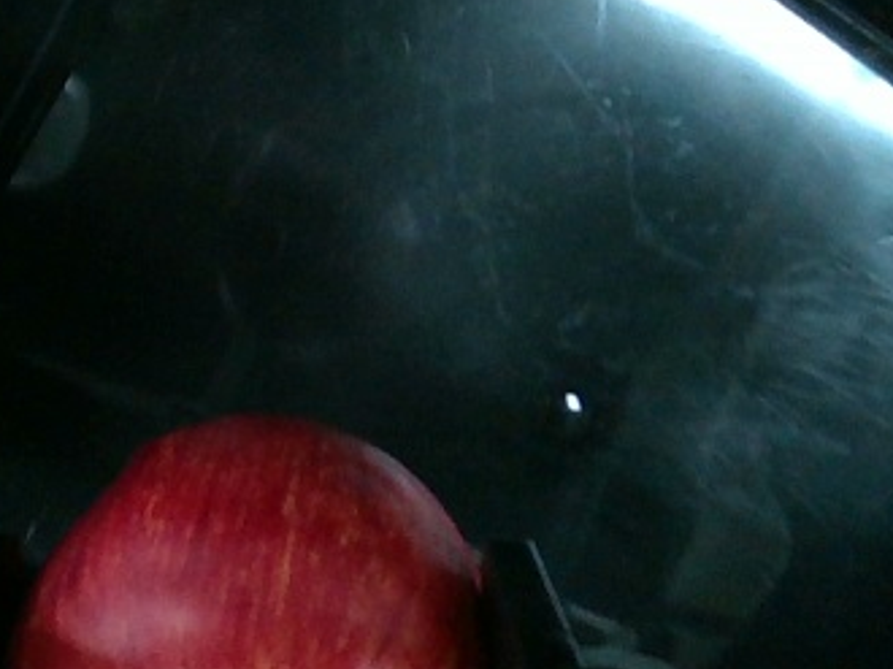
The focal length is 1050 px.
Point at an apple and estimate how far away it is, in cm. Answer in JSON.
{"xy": [247, 667], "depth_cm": 12.5}
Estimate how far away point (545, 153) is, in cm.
23.5
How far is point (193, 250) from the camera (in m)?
0.245
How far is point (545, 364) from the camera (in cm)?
25.1
